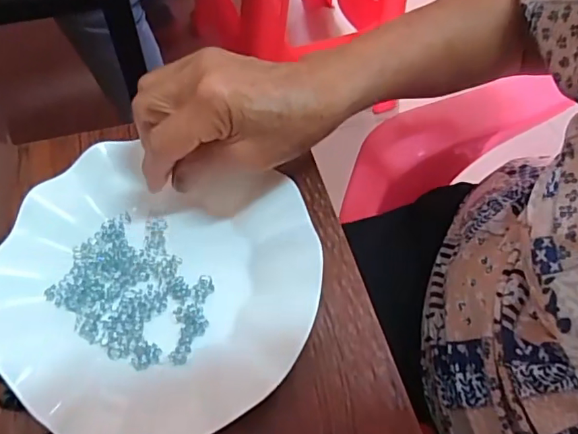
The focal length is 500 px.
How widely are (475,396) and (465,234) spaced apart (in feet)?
0.366

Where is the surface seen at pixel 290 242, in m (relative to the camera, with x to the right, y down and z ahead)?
(0.000, 0.014, 0.313)

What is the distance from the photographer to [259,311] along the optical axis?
29.9cm

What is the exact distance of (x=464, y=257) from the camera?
1.221 feet

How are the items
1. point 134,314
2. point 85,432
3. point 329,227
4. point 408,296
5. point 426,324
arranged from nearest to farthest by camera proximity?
1. point 85,432
2. point 134,314
3. point 329,227
4. point 426,324
5. point 408,296

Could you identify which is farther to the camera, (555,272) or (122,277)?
(122,277)

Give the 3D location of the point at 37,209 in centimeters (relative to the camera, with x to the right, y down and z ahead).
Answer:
(-15.7, -0.5, 31.1)

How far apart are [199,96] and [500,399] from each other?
24.9cm

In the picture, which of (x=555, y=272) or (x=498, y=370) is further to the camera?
(x=498, y=370)

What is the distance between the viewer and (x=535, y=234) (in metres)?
0.274

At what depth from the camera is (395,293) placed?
1.599 feet

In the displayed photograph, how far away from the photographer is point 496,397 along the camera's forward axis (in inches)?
12.58

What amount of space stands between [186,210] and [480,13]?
0.236 m

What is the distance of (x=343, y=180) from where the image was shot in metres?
0.539

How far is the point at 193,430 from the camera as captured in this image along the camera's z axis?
0.854 feet

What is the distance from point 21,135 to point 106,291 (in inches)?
40.38

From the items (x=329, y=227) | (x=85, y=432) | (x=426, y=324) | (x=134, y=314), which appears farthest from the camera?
(x=426, y=324)

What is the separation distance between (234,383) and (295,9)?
1.080 m

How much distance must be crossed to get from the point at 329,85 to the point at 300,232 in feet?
0.298

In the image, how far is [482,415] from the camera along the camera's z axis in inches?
13.43

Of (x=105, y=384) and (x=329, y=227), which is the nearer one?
(x=105, y=384)

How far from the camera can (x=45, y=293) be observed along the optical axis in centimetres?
29.4

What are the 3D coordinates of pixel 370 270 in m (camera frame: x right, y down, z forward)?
(0.076, 0.048, 0.489)
